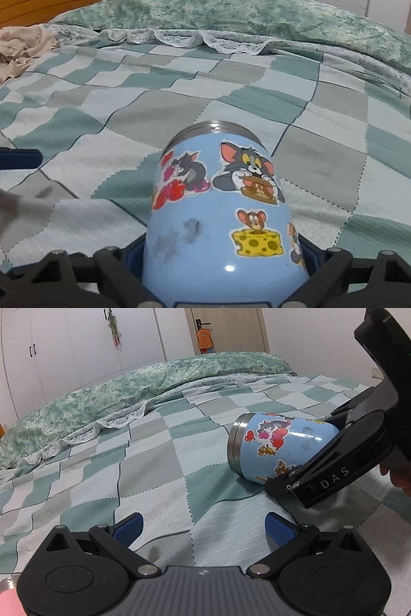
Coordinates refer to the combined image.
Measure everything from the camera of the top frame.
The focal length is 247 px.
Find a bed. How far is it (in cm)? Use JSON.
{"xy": [338, 123], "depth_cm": 30.5}
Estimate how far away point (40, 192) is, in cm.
17.9
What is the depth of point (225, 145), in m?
0.112
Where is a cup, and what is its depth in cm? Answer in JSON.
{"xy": [219, 203], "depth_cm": 9.0}
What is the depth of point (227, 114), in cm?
29.0
